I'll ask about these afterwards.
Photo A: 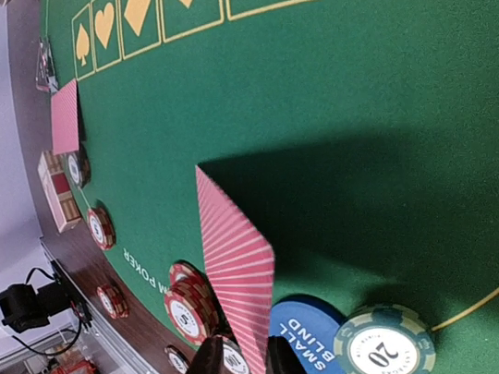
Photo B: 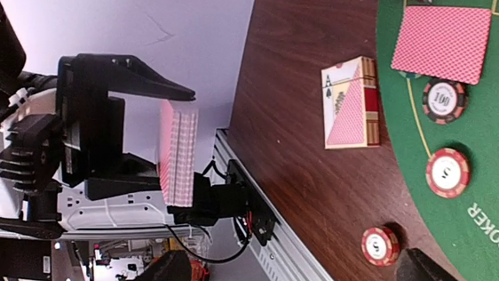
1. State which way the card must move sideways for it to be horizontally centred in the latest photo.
left
